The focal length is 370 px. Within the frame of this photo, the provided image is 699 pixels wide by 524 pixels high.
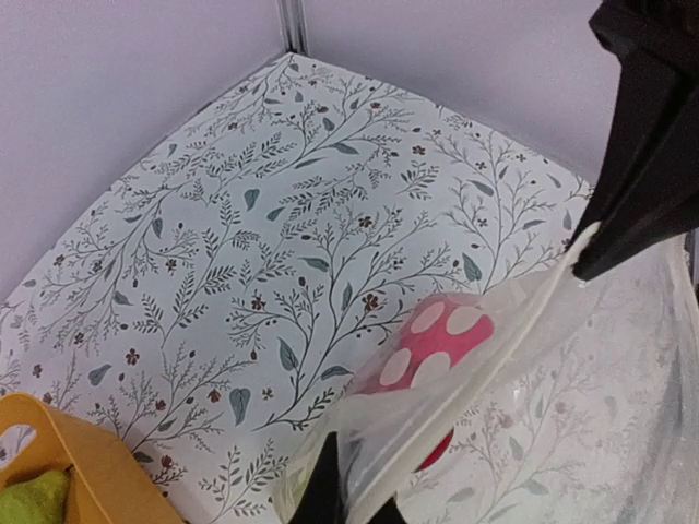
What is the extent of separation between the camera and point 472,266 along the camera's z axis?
35.6cm

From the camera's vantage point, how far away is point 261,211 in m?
0.401

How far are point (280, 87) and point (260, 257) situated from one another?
0.981 ft

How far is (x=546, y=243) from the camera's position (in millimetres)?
366

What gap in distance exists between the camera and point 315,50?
0.614 meters

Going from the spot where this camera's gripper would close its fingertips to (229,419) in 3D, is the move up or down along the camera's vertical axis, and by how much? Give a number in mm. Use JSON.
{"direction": "down", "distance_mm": 89}

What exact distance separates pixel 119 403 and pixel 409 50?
59.7 centimetres

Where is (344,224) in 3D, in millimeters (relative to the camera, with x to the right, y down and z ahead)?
(-2, -34, 387)

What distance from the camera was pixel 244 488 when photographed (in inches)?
10.27

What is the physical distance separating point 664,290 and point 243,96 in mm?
633

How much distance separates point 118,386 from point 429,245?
0.345m

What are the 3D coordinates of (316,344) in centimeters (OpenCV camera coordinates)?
(-2.7, 7.7, 32.4)

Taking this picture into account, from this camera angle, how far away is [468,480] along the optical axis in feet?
0.842

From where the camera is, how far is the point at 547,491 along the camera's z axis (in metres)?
0.243

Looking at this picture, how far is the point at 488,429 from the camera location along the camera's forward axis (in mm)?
277

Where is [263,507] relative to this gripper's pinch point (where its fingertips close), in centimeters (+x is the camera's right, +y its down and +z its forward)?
(-6.8, 15.2, 15.9)

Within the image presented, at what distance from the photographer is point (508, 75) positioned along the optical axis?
44.1 cm

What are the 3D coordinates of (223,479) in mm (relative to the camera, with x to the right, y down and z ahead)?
(-103, 187, 264)

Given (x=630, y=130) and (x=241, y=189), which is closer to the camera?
(x=630, y=130)

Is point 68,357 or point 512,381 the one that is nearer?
point 512,381

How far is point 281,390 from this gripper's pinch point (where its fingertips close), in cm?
22.7

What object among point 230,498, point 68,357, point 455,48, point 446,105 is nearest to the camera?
point 230,498

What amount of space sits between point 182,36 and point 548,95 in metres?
0.513

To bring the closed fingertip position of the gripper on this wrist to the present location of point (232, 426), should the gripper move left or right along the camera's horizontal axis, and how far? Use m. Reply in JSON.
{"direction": "left", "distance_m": 0.098}

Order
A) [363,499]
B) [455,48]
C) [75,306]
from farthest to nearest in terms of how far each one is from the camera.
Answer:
1. [455,48]
2. [75,306]
3. [363,499]

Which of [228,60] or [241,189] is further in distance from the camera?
[228,60]

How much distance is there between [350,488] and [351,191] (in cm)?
36.2
